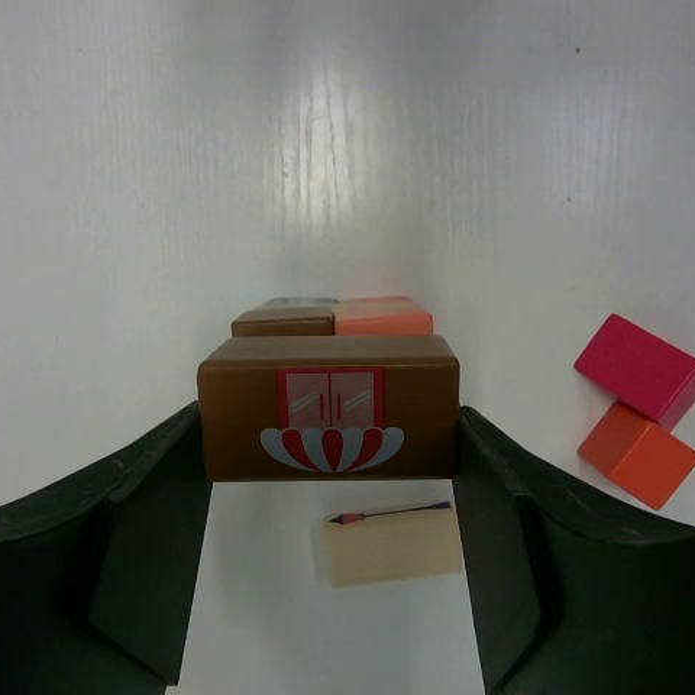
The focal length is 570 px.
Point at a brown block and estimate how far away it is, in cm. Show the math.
Position in the image: (330, 409)
Opposite edges: (200, 409), (458, 406)
Apparent size = √((458 − 200)² + (409 − 406)²) = 258 px
Actual size ≈ 5.9 cm
Depth = focal length × actual size ÷ apparent size = 570 × 5.9 ÷ 258 = 13.0 cm
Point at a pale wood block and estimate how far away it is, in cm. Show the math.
Position in the image: (407, 543)
Opposite edges: (389, 514), (397, 580)
Apparent size = √((397 − 389)² + (580 − 514)²) = 66 px
Actual size ≈ 3.0 cm
Depth = focal length × actual size ÷ apparent size = 570 × 3.0 ÷ 66 = 25.9 cm
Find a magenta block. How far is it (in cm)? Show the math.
Position in the image: (636, 365)
Opposite edges: (624, 400), (662, 340)
Apparent size = √((662 − 624)² + (400 − 340)²) = 71 px
Actual size ≈ 2.9 cm
Depth = focal length × actual size ÷ apparent size = 570 × 2.9 ÷ 71 = 23.3 cm
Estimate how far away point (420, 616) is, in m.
0.27
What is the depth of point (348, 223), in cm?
23.6
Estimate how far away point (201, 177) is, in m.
0.23
